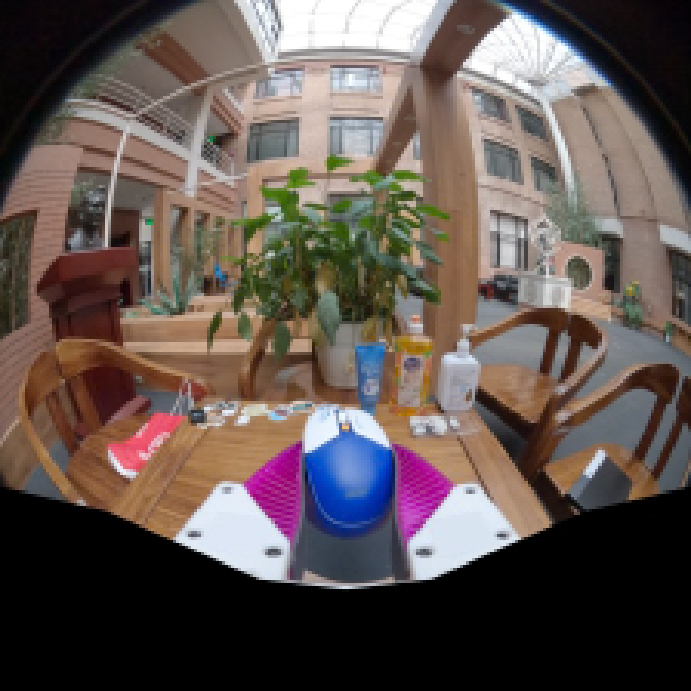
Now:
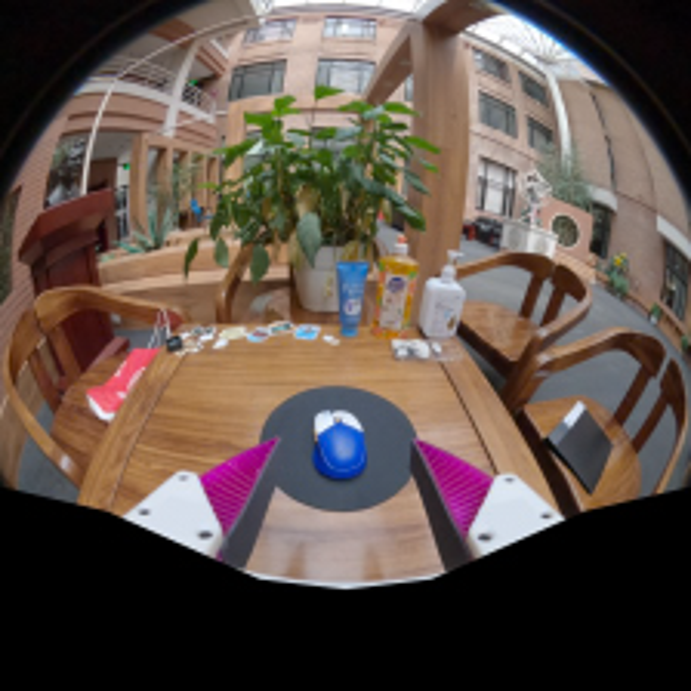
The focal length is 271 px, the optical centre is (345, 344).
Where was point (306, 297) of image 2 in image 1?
[328, 373]
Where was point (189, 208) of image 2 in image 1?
[213, 273]
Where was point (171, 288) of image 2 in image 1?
[195, 355]
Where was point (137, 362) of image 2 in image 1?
[159, 426]
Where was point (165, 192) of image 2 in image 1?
[188, 255]
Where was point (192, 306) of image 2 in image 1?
[216, 375]
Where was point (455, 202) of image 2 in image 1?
[469, 265]
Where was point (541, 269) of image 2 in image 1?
[557, 323]
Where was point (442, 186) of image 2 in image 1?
[456, 251]
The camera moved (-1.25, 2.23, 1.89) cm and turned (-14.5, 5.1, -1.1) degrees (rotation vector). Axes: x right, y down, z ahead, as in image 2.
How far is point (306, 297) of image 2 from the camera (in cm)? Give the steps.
Match in image 1: (328, 373)
Lens distortion: small
With the camera's turn undone = (328, 373) rotated by (14.5, -5.1, 1.1) degrees = (303, 303)
Shift in y = 303 - 297 = 6 px, too small to triangulate
Depth ≈ 100.5 cm
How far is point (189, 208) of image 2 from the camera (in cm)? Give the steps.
Match in image 1: (213, 273)
Lens distortion: too large to triangulate
Depth ≈ 510.7 cm
